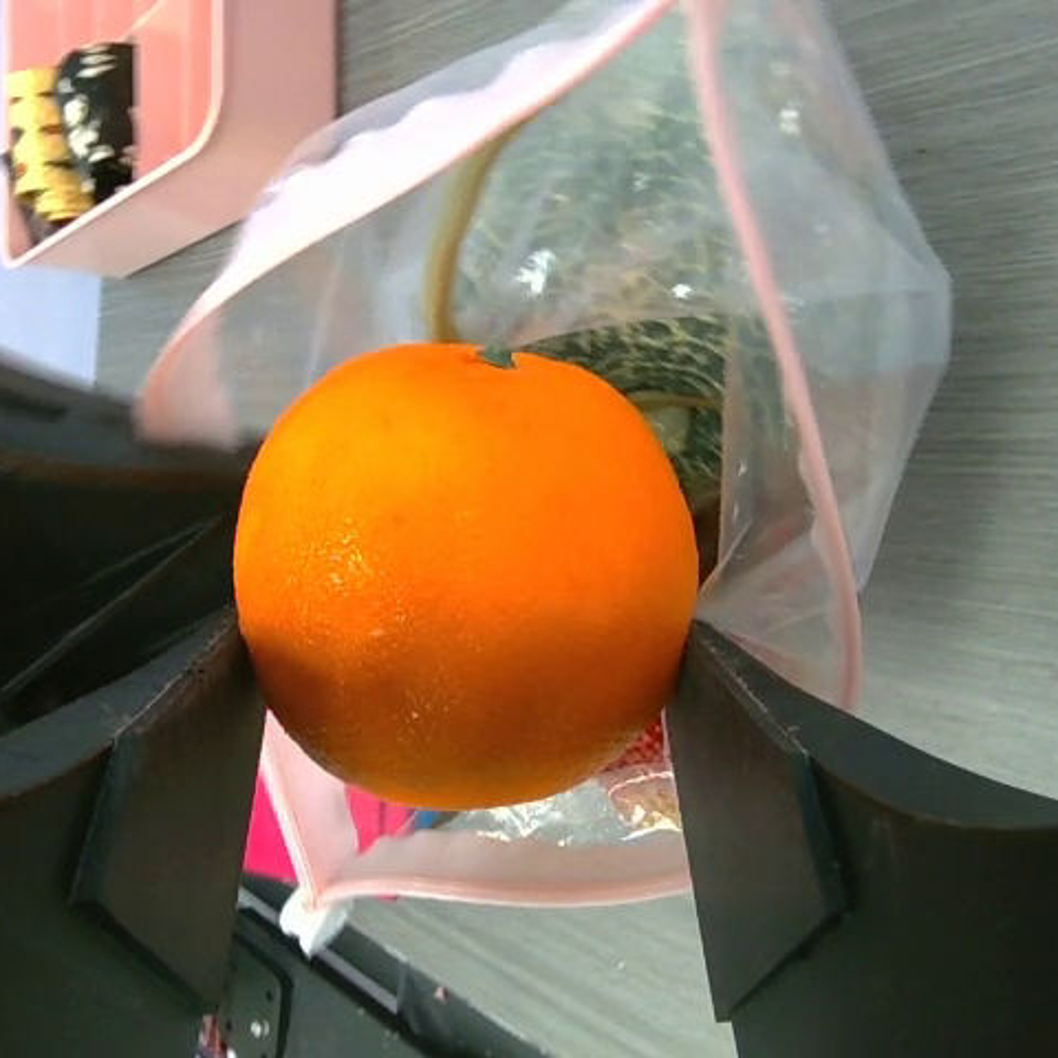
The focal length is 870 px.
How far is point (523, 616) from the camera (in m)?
0.114
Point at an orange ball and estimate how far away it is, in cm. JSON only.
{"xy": [468, 563], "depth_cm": 11.3}
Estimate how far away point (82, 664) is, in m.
0.151
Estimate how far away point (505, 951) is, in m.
0.403
